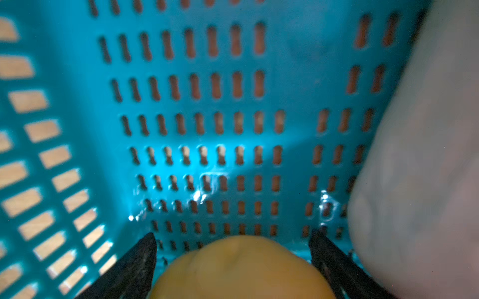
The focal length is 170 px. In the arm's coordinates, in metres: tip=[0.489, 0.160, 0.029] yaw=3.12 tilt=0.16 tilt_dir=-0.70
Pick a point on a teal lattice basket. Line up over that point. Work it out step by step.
Teal lattice basket: pixel (207, 103)
Where the gripper would land: (233, 227)
Error right in the image ≈ -0.012 m
Error up in the image ≈ 0.070 m
Image right, in the arm's axes = (cos(yaw), sin(yaw)) = (cos(3.12), sin(3.12)) = (-1.000, 0.022)
Image up, in the arm's axes = (-sin(yaw), cos(yaw)) = (-0.022, -1.000)
Move = error right × image right + error up × image up = -0.012 × (-1.000, 0.022) + 0.070 × (-0.022, -1.000) = (0.010, -0.070) m
Target = tip + move = (0.489, 0.160) + (0.010, -0.070) = (0.499, 0.090) m
Length of the move = √(0.010² + (-0.070)²) = 0.071 m
Already lined up (within 0.02 m)? 0.071 ≥ 0.02, so no
